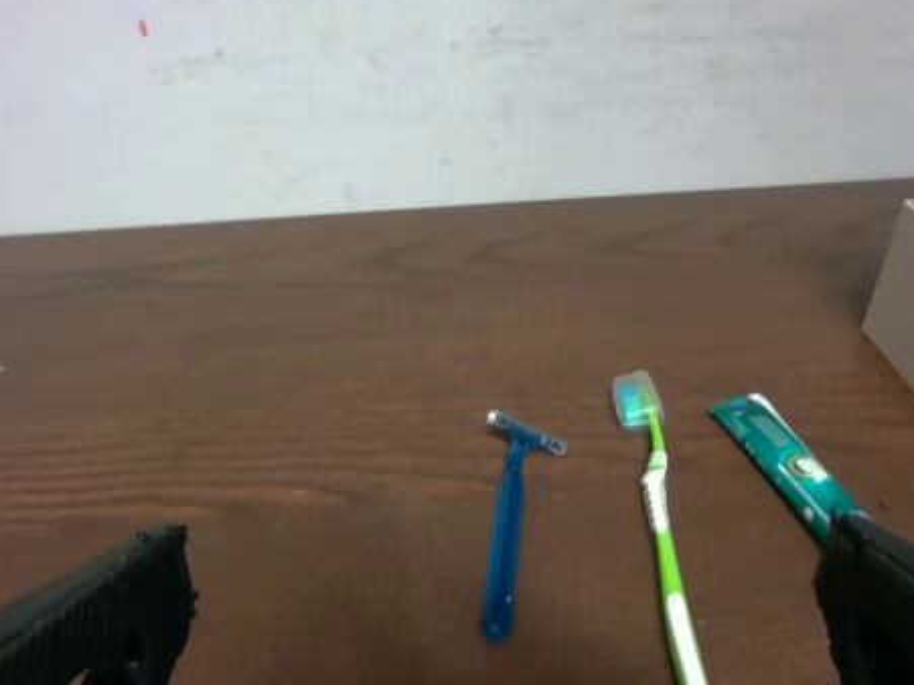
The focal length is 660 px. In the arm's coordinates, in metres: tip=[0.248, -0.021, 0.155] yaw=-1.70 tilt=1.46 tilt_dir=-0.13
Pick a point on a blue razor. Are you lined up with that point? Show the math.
Blue razor: pixel (529, 440)
Spot straight below the gripper: below the picture
Error right in the picture ≈ 0.021 m
Error up in the picture ≈ 0.199 m
Picture right, in the arm's axes = (cos(yaw), sin(yaw)) = (cos(-1.70), sin(-1.70)) = (-0.129, -0.992)
Picture up, in the arm's axes = (-sin(yaw), cos(yaw)) = (0.992, -0.129)
Move = error right × picture right + error up × picture up = 0.021 × (-0.129, -0.992) + 0.199 × (0.992, -0.129) = (0.195, -0.047) m
Goal = tip + move = (0.248, -0.021) + (0.195, -0.047) = (0.443, -0.068) m
Distance to move = √(0.195² + (-0.047)²) = 0.201 m
Lined up (within 0.02 m)? 0.201 ≥ 0.02, so no
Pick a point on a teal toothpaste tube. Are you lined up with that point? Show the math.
Teal toothpaste tube: pixel (813, 493)
Spot straight below the gripper: below the picture
Error right in the picture ≈ 0.147 m
Error up in the picture ≈ 0.147 m
Picture right, in the arm's axes = (cos(yaw), sin(yaw)) = (cos(-1.70), sin(-1.70)) = (-0.129, -0.992)
Picture up, in the arm's axes = (-sin(yaw), cos(yaw)) = (0.992, -0.129)
Move = error right × picture right + error up × picture up = 0.147 × (-0.129, -0.992) + 0.147 × (0.992, -0.129) = (0.127, -0.165) m
Goal = tip + move = (0.248, -0.021) + (0.127, -0.165) = (0.375, -0.186) m
Distance to move = √(0.127² + (-0.165)²) = 0.208 m
Lined up (within 0.02 m)? 0.208 ≥ 0.02, so no
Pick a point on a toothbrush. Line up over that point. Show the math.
Toothbrush: pixel (637, 402)
Spot straight below the gripper: below the picture
Error right in the picture ≈ 0.081 m
Error up in the picture ≈ 0.218 m
Picture right, in the arm's axes = (cos(yaw), sin(yaw)) = (cos(-1.70), sin(-1.70)) = (-0.129, -0.992)
Picture up, in the arm's axes = (-sin(yaw), cos(yaw)) = (0.992, -0.129)
Move = error right × picture right + error up × picture up = 0.081 × (-0.129, -0.992) + 0.218 × (0.992, -0.129) = (0.206, -0.108) m
Goal = tip + move = (0.248, -0.021) + (0.206, -0.108) = (0.454, -0.129) m
Distance to move = √(0.206² + (-0.108)²) = 0.233 m
Lined up already (within 0.02 m)? 0.233 ≥ 0.02, so no
